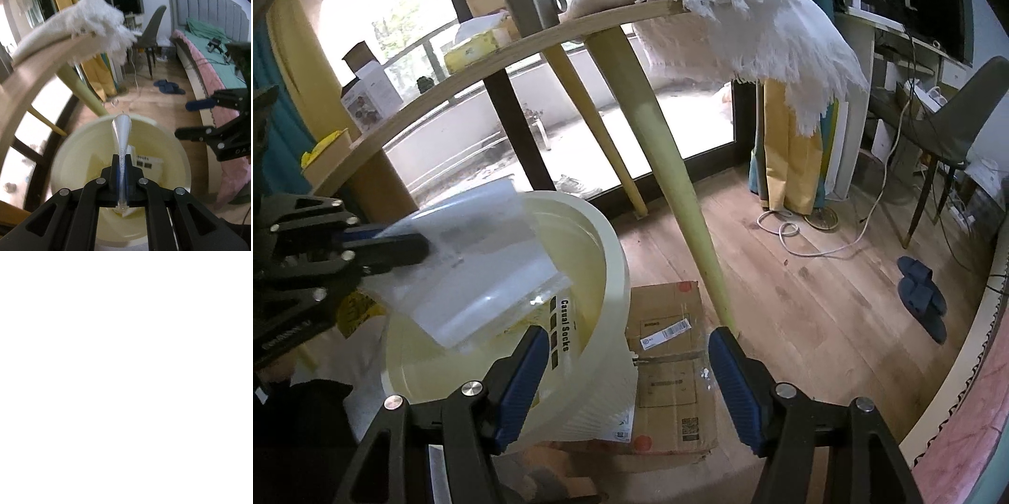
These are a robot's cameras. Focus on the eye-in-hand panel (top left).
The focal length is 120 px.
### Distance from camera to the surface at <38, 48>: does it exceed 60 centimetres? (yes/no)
No.

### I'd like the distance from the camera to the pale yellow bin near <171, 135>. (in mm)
187 millimetres.

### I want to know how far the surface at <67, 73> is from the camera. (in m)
0.260 metres.

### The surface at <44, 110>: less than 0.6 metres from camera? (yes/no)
No.

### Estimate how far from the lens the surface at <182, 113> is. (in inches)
35.0 inches.

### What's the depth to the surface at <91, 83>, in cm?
98.6 centimetres.

